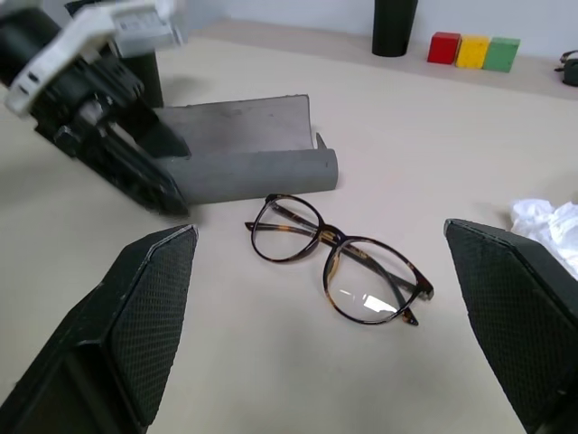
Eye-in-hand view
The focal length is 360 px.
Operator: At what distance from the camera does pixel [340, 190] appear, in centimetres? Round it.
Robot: Its depth is about 29 centimetres.
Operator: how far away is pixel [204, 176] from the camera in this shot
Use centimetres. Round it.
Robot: Approximately 27 centimetres.
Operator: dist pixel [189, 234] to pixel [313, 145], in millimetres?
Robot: The distance is about 280 millimetres.
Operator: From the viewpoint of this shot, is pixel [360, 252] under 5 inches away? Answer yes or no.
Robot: No.
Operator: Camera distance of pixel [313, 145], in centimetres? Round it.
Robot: Around 36 centimetres.
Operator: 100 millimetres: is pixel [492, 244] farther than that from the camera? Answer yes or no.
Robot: No.
